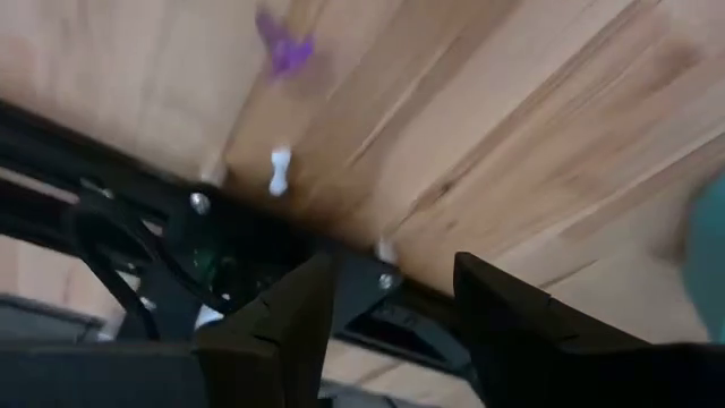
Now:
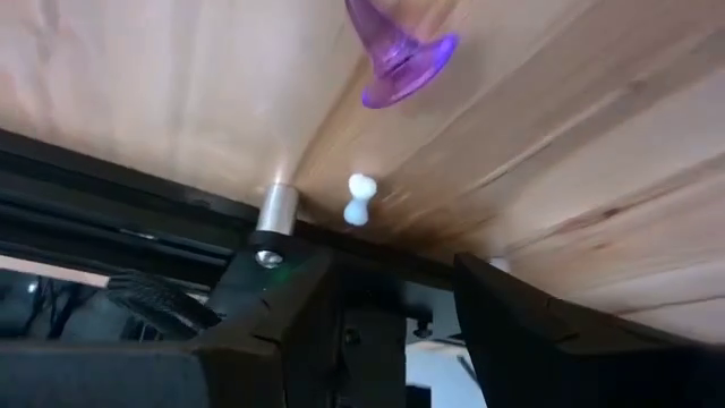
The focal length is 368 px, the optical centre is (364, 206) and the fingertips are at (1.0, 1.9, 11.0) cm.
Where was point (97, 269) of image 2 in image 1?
[58, 242]
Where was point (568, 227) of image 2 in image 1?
[422, 204]
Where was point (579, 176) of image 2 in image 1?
[415, 152]
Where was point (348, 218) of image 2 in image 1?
[272, 187]
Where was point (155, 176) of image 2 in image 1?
[119, 146]
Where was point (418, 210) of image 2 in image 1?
[314, 188]
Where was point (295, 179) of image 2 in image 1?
[226, 153]
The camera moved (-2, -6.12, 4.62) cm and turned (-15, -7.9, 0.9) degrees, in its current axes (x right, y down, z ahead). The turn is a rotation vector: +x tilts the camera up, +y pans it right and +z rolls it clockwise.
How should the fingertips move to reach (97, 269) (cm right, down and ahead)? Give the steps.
In image 1: (58, 242)
Lens distortion: small
With the camera's turn undone = (58, 242) rotated by (15, 7.9, -0.9) degrees = (134, 150)
Parallax in y = 150 - 269 = -119 px
Pixels from centre = 150 - 206 = -56 px
Depth = (focal length * move down - pixels from centre * move ahead) / parallax = (368 * (-6.12) - (-56) * 4.62) / (-119) = (-2252.16 - (-258.72)) / (-119) = -1993.44 / (-119) = 16.8 cm
Right of the camera: about -12.4 cm
Down from the camera: about 2.9 cm
Offset = (right, down, depth) - fingertips = (-12.4, 2.9, 16.8) - (1.0, 1.9, 11.0) = (-13.4, 1.0, 5.8) cm
Is that point where the fingertips would close? no
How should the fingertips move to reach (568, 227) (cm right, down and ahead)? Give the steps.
In image 1: (422, 204)
Lens distortion: small
With the camera's turn undone = (422, 204) rotated by (15, 7.9, -0.9) degrees = (478, 102)
Parallax in y = 102 - 227 = -125 px
Pixels from centre = 102 - 206 = -104 px
Depth = (focal length * move down - pixels from centre * move ahead) / parallax = (368 * (-6.12) - (-104) * 4.62) / (-125) = (-2252.16 - (-480.48)) / (-125) = -1771.68 / (-125) = 14.2 cm
Right of the camera = (x - centre x) * depth / focal length = (568 - 364) * 14.2 / 368 = 7.9 cm
Down from the camera = (y - centre y) * depth / focal length = (227 - 206) * 14.2 / 368 = 0.8 cm
Offset = (right, down, depth) - fingertips = (7.9, 0.8, 14.2) - (1.0, 1.9, 11.0) = (6.9, -1.1, 3.2) cm
Is that point where the fingertips would close? no
